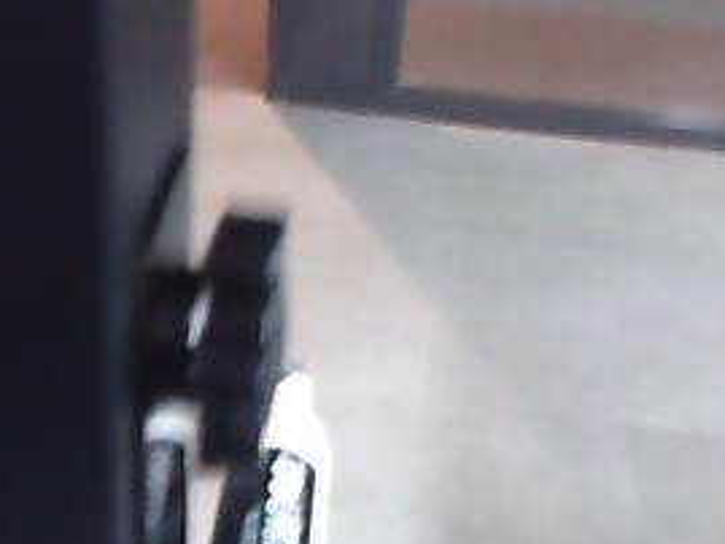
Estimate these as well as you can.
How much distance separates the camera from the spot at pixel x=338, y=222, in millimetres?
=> Around 2173 millimetres
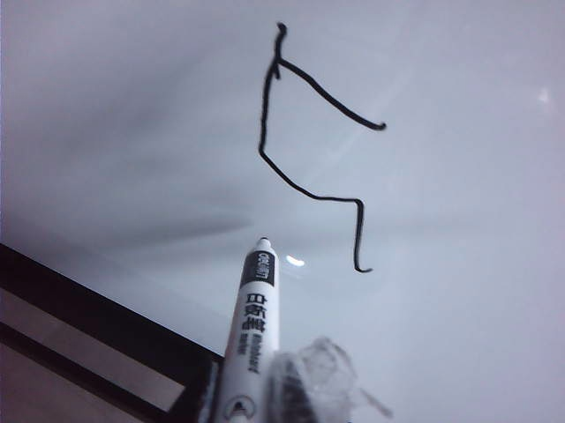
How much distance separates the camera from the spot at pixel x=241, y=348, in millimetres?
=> Around 109 millimetres
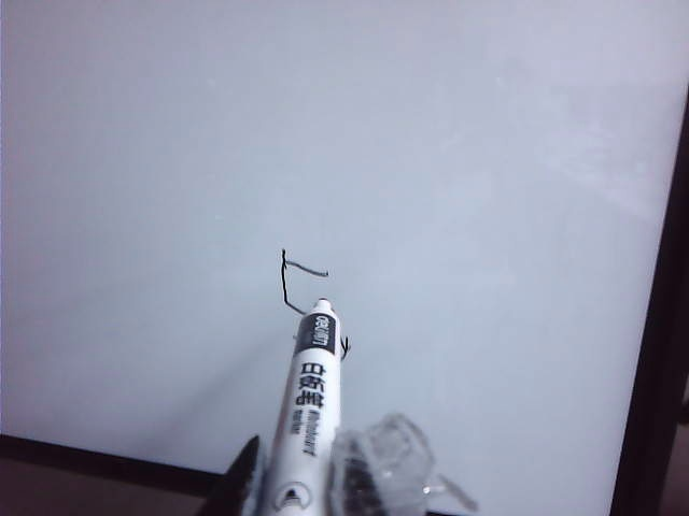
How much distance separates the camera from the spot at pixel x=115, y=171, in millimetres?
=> Around 529 millimetres
